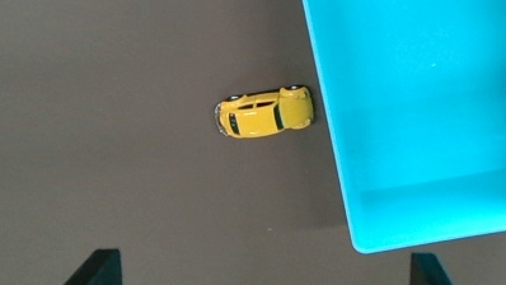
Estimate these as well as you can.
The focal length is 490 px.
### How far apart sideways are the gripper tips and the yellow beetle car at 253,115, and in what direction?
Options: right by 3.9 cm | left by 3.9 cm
left by 3.9 cm

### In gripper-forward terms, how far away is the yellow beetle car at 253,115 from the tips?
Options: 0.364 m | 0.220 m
0.364 m

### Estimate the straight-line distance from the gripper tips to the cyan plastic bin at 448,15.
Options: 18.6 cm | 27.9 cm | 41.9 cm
41.9 cm

